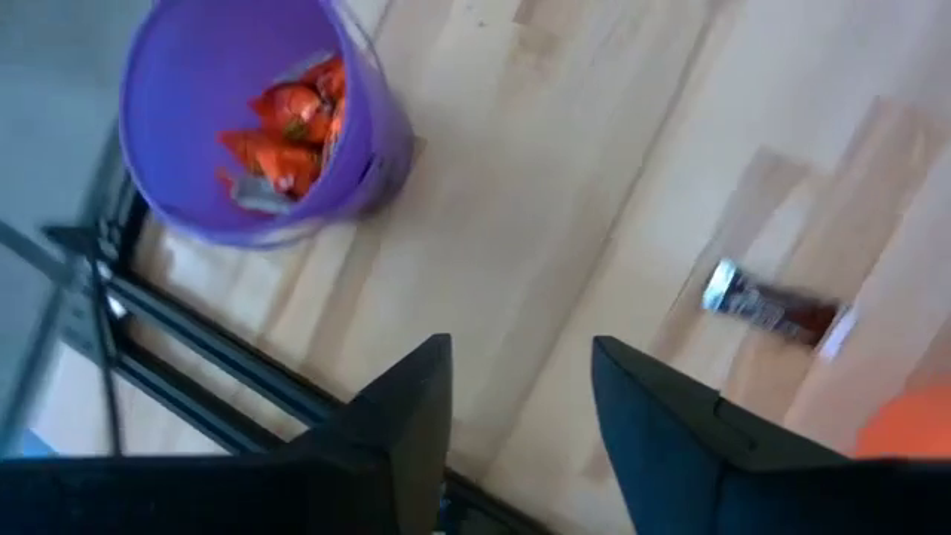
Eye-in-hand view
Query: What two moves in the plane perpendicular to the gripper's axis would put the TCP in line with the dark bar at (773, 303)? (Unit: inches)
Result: 6.4 in to the right, 2.3 in down
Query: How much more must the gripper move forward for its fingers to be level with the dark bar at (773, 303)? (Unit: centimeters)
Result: 16.1 cm
